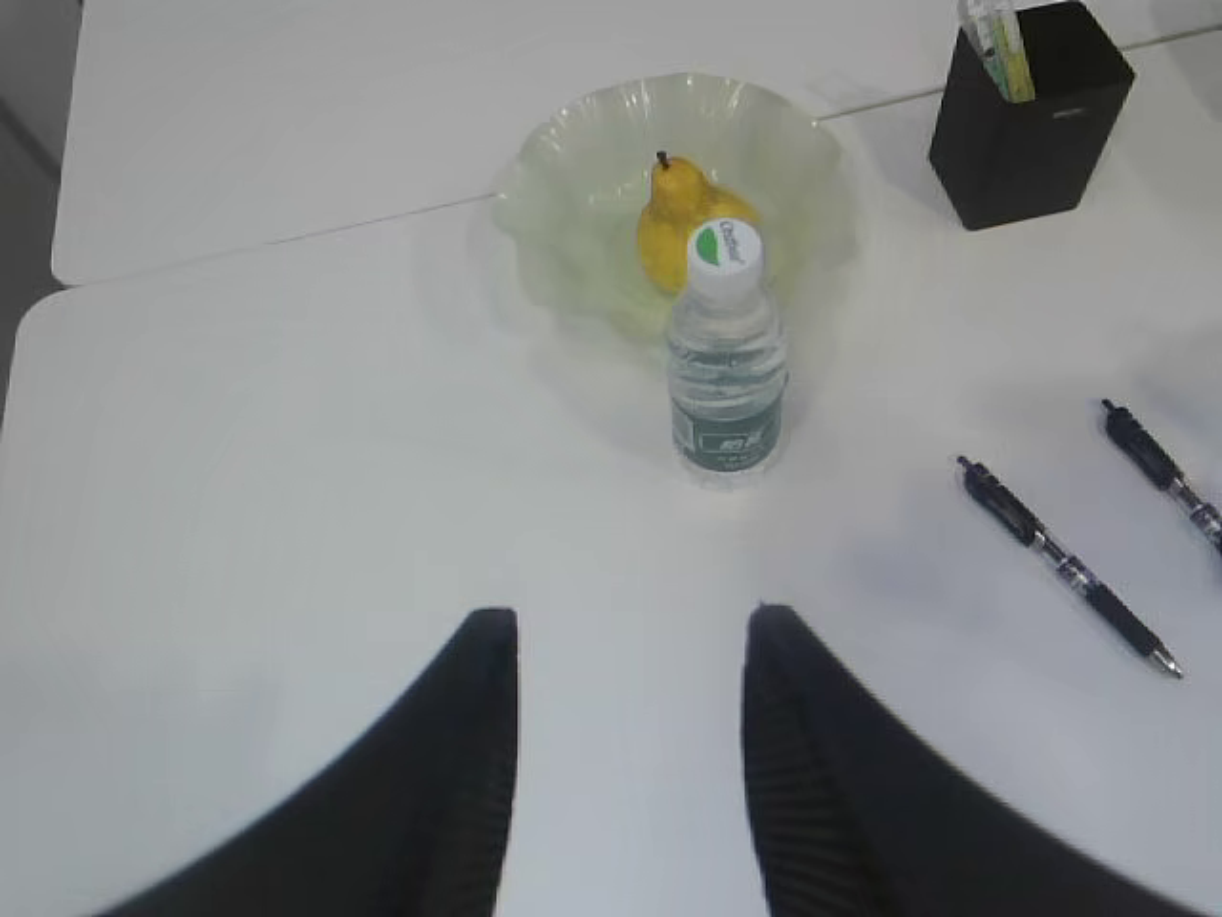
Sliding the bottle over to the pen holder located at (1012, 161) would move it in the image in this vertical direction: up.
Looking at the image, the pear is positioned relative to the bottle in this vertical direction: up.
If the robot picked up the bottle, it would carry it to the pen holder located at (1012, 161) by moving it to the right in the frame.
